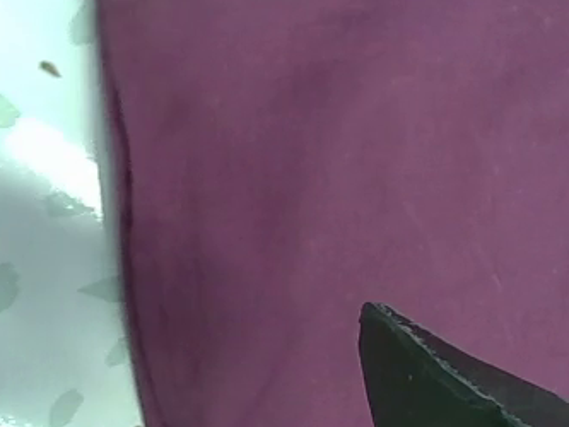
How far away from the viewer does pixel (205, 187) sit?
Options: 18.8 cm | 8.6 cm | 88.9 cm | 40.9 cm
18.8 cm

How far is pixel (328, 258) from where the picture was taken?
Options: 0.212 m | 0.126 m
0.212 m

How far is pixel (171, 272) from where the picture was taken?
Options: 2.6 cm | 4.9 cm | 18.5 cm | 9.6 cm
18.5 cm

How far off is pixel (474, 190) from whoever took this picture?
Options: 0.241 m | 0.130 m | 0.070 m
0.241 m

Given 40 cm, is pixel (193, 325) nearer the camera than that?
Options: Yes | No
Yes

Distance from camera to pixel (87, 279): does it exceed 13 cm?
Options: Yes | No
Yes

